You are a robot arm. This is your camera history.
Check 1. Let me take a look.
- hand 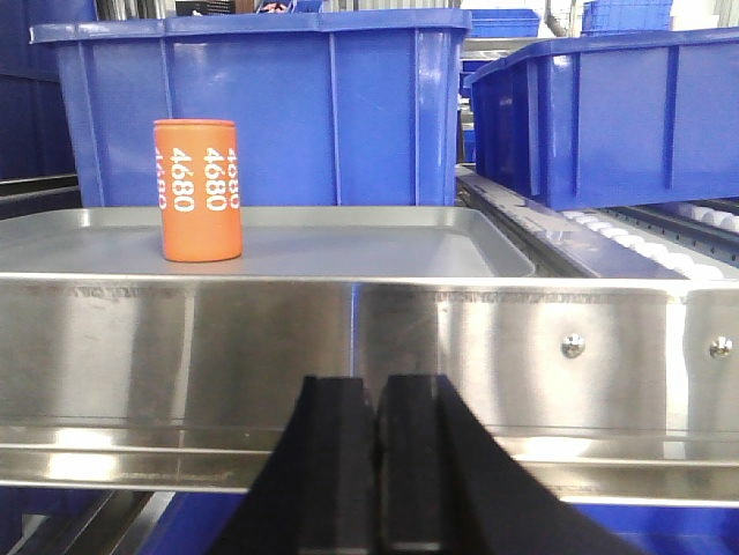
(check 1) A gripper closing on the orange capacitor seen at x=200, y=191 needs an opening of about 0.045 metres.
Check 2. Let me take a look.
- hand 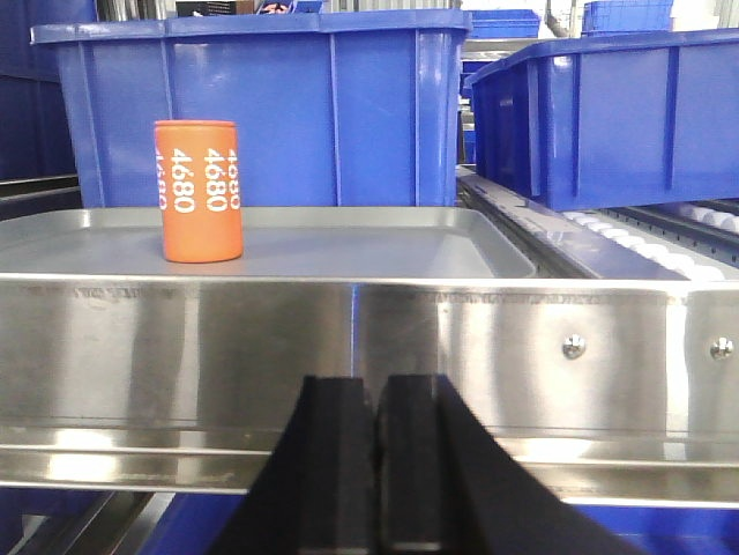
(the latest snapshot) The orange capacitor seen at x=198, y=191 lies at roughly 0.327 metres from the camera.
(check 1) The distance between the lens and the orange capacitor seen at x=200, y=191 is 0.328 metres.
